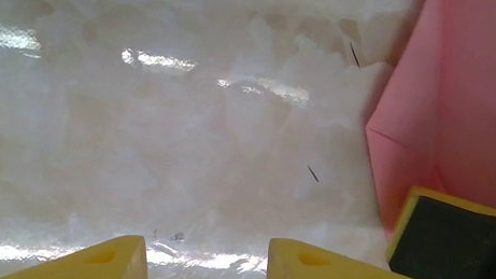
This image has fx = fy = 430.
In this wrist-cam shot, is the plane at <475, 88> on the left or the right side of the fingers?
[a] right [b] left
a
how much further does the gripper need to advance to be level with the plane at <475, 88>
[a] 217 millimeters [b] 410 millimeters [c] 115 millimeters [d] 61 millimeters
c
